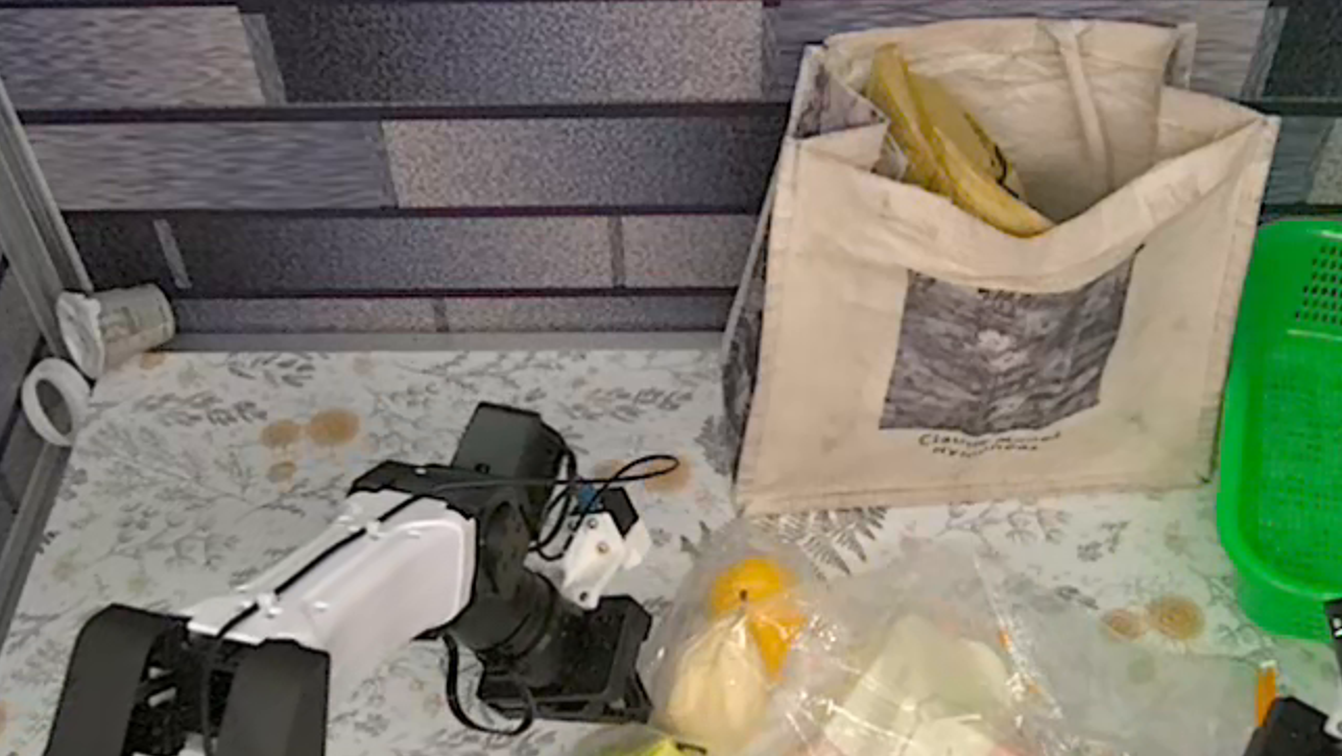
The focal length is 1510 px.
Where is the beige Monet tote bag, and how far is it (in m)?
(885, 341), 0.995 m
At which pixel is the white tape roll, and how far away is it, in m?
(97, 328), 1.172 m
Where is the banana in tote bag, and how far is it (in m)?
(944, 145), 0.965 m
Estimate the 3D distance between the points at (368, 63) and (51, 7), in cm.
21.3
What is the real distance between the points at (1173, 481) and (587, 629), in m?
0.491
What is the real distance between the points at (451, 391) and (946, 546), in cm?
40.7
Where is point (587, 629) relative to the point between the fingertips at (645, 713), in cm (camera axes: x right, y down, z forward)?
-3.0, -6.2, -8.2
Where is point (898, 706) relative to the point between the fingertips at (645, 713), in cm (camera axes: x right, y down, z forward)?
15.7, -1.1, -4.4
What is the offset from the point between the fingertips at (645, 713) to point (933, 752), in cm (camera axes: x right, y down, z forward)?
17.4, 1.2, -7.6
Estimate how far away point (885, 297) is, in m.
0.971
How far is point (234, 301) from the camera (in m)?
1.253
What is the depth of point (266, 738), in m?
0.538
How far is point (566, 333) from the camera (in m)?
1.281
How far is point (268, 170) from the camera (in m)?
1.149
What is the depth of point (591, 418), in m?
1.192
